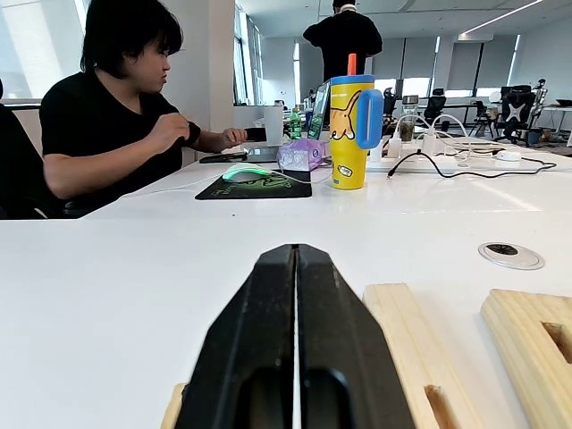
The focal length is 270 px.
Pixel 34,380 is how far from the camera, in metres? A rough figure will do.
0.18m
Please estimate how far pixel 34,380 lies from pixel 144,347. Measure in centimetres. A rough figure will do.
7cm
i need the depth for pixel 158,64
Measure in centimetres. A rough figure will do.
79cm
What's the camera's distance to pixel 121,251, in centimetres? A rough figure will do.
35cm
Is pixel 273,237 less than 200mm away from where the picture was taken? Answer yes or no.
no
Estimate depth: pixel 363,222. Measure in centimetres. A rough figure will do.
41cm
